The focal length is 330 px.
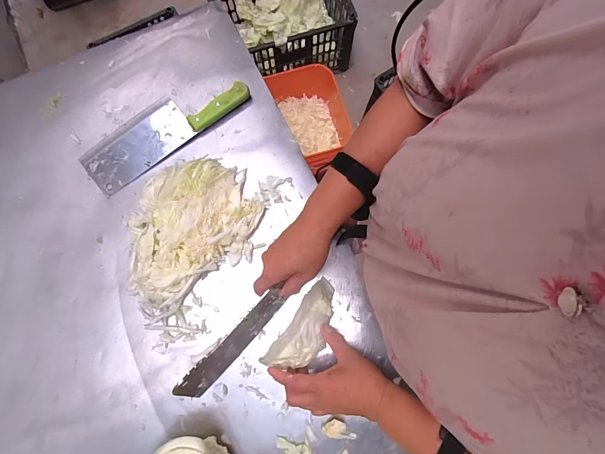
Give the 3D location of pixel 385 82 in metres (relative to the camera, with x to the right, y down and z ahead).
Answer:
(0.280, -0.490, 1.129)

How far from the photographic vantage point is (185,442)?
0.42 metres

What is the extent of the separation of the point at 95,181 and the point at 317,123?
0.79m

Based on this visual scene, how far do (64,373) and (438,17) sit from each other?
2.084 ft

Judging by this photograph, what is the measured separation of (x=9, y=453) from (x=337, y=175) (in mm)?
587

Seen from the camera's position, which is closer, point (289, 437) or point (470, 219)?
point (470, 219)

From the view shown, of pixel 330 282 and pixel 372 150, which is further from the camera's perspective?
pixel 330 282

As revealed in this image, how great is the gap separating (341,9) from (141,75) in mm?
954

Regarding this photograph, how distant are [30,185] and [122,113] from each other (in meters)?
0.18

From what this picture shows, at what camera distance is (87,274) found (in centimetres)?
51.0

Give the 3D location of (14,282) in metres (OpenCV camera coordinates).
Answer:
(-0.432, 0.084, 0.500)

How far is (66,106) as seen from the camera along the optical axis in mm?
552

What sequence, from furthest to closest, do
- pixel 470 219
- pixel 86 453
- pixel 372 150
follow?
pixel 86 453 → pixel 372 150 → pixel 470 219

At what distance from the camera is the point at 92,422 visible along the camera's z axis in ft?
1.56

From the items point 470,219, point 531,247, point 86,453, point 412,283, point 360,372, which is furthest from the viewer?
point 86,453

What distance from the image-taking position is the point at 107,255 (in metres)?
0.52

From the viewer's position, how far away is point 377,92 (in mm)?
1169

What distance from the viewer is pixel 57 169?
53.3 centimetres

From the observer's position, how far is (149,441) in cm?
47.8

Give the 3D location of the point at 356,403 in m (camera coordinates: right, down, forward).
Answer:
(0.065, 0.214, 0.404)

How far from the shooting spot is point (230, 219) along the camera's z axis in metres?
0.51

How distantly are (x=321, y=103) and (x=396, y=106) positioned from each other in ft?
2.89

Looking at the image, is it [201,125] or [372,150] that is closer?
[372,150]
